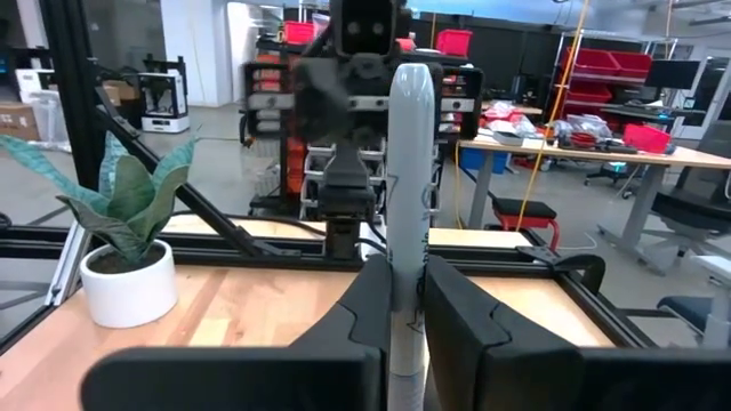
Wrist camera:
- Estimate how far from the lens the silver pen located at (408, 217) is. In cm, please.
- ~9.8 cm
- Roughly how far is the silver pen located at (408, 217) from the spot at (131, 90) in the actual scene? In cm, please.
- ~553.2 cm
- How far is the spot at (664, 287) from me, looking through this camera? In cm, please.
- ~219.0 cm
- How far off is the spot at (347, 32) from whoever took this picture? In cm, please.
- ~27.7 cm
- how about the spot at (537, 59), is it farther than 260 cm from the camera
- yes
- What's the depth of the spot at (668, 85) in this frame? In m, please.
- ~3.639 m
